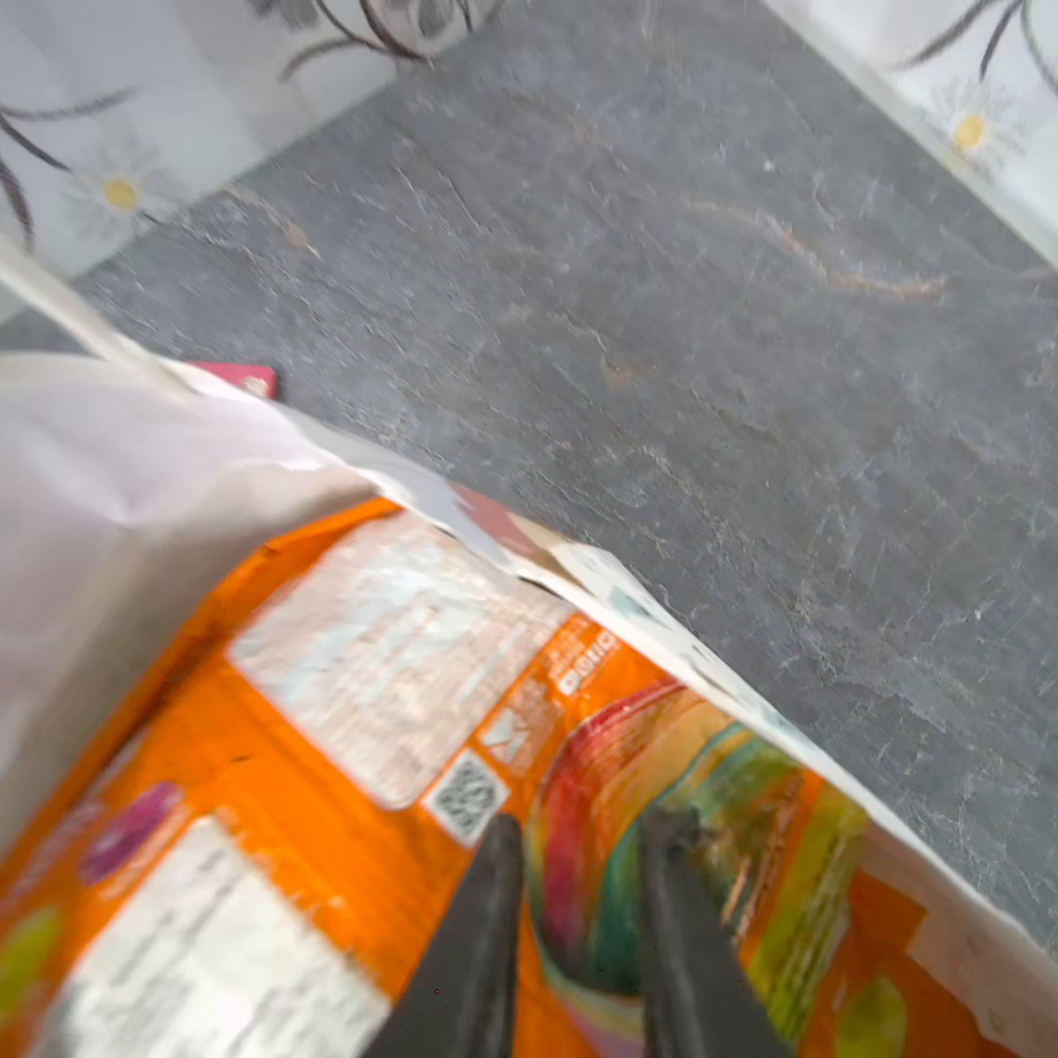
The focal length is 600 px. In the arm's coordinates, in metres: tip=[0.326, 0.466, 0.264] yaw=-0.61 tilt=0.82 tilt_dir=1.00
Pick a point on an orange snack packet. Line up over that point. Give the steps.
Orange snack packet: pixel (380, 696)
Spot straight below the gripper: (573, 835)
Offset right in the picture ≈ -0.038 m
Offset up in the picture ≈ 0.022 m
Picture right, in the arm's axes = (cos(yaw), sin(yaw)) = (cos(-0.61), sin(-0.61)) = (0.820, -0.573)
Picture up, in the arm's axes = (-sin(yaw), cos(yaw)) = (0.573, 0.820)
Move = offset right × picture right + offset up × picture up = -0.038 × (0.820, -0.573) + 0.022 × (0.573, 0.820) = (-0.019, 0.040) m
Goal = tip + move = (0.326, 0.466) + (-0.019, 0.040) = (0.307, 0.506) m
Length of the move = √((-0.019)² + 0.040²) = 0.044 m
Lined up already (within 0.02 m)? 0.044 ≥ 0.02, so no
